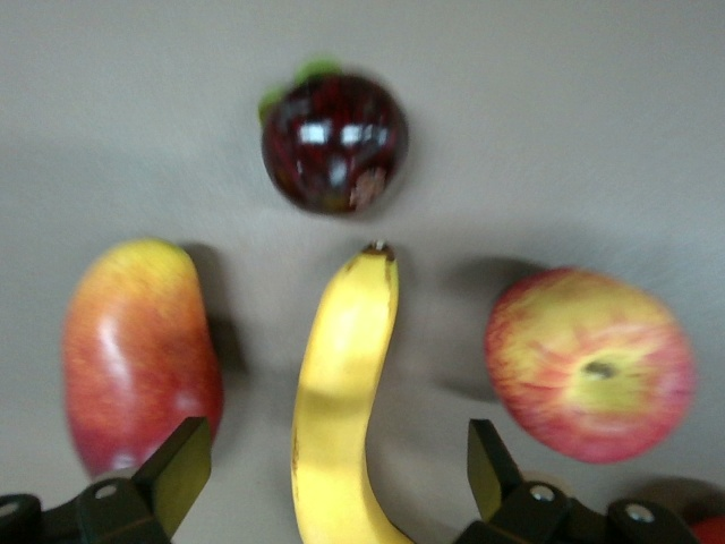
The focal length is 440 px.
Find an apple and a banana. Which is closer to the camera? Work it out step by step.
Apple: at (590, 362), depth ≈ 15.3 cm
Banana: at (338, 510), depth ≈ 19.6 cm
Compare the depths: 15.3 < 19.6
Answer: apple
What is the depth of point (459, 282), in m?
0.217
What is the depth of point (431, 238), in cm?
21.5
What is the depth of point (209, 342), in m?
0.204
